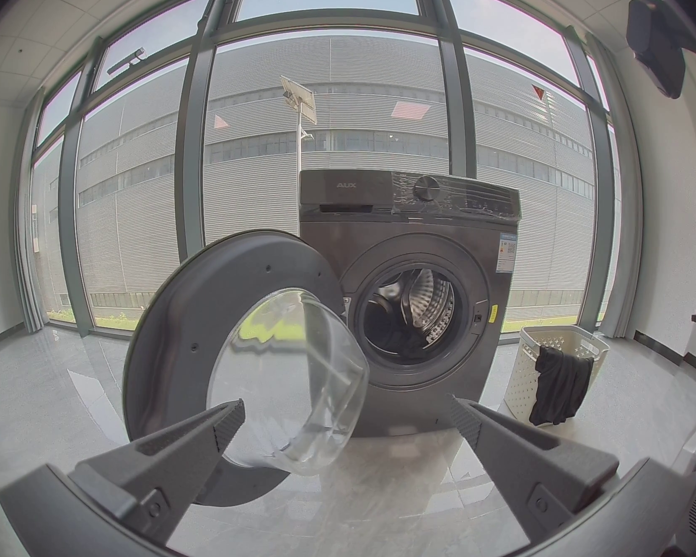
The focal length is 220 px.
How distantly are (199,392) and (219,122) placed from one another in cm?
142.8

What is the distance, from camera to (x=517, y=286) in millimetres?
1233

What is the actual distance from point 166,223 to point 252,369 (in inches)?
51.28

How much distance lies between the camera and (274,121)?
1003mm

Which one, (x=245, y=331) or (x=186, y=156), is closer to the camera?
(x=245, y=331)

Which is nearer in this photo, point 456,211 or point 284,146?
point 456,211

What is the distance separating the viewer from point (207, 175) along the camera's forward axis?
105.2cm

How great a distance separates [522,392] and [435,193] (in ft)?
2.729

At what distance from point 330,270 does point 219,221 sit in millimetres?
1020

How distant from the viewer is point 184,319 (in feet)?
0.557

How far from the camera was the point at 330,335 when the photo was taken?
35.4 centimetres

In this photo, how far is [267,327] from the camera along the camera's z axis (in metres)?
0.271

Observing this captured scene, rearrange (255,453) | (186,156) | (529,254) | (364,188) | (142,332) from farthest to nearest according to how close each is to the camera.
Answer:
(529,254)
(186,156)
(364,188)
(255,453)
(142,332)

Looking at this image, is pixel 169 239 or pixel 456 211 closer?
pixel 456 211

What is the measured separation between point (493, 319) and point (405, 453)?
1.720 feet

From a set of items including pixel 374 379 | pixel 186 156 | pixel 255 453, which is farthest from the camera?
pixel 186 156

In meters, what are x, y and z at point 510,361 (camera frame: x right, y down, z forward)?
(0.990, 0.483, 1.081)

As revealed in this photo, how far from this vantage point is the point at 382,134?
40.44 inches

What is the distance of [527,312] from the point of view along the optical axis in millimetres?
1289

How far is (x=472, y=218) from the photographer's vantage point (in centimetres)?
49.8

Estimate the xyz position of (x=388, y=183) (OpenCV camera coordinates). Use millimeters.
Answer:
(93, -220, 481)

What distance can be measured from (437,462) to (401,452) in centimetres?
12.8

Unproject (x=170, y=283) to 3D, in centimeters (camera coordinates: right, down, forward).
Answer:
(-17.2, 0.3, 17.5)
